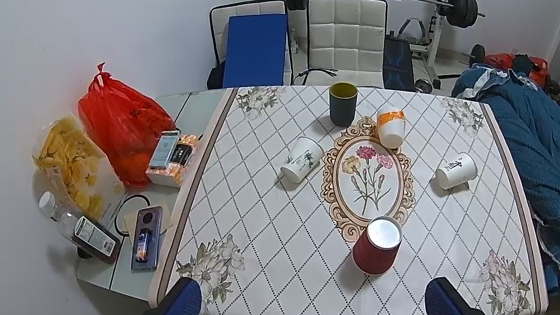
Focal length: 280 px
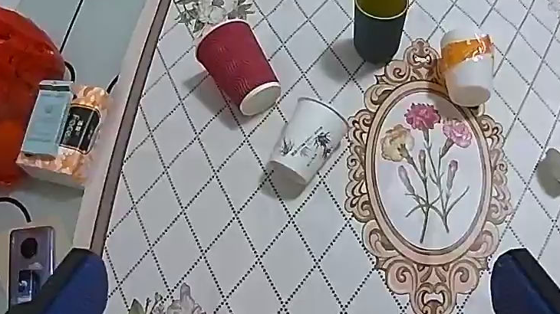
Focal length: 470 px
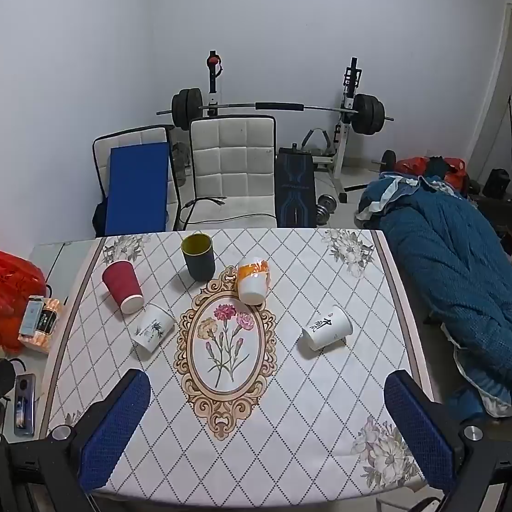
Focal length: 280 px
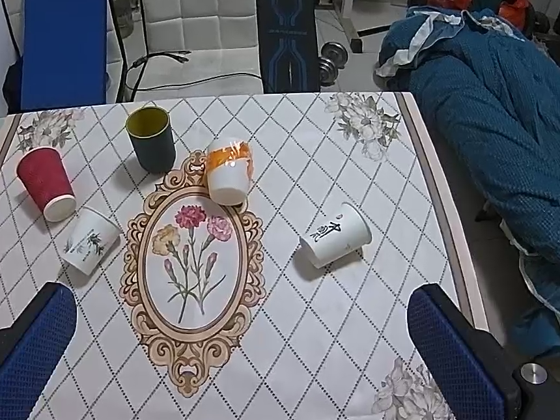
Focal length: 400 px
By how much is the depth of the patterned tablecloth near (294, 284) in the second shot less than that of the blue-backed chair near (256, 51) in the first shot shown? 66.2 cm
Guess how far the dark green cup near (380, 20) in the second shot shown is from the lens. 59.4 cm
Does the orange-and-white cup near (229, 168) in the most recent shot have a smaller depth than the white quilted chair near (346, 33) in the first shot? Yep
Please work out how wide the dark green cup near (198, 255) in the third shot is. 6.8 cm
